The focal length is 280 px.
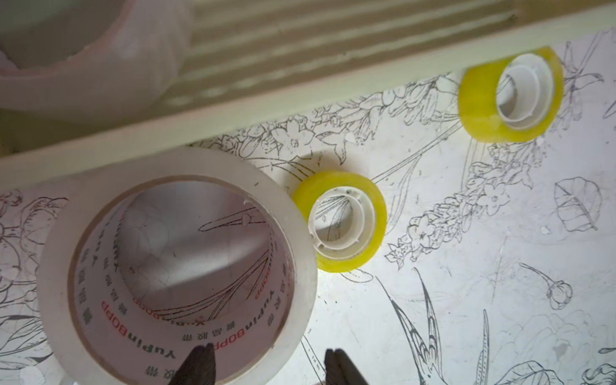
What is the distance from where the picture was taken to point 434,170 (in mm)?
179

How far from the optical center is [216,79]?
0.131m

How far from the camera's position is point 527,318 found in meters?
0.219

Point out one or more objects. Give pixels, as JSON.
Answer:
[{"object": "storage box", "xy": [274, 98]}, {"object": "transparent tape", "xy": [123, 331]}]

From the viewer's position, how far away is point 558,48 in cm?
19.2

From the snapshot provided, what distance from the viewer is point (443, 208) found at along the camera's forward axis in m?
0.185

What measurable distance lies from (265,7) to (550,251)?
0.232m

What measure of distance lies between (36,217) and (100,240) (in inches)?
1.63

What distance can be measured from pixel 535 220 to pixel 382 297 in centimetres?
11.4

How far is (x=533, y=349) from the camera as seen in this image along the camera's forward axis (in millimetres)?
225

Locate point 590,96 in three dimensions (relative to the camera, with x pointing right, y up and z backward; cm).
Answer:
(17.3, 5.5, -20.6)

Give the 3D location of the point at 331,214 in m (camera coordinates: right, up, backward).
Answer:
(0.012, -0.012, -0.162)

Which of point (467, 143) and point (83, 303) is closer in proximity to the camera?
point (83, 303)

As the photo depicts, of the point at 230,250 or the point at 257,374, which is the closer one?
the point at 257,374

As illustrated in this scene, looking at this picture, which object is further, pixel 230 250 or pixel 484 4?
pixel 484 4

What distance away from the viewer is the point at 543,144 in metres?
0.200

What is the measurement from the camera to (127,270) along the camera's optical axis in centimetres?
13.1

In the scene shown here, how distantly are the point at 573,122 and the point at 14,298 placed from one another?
32.9cm
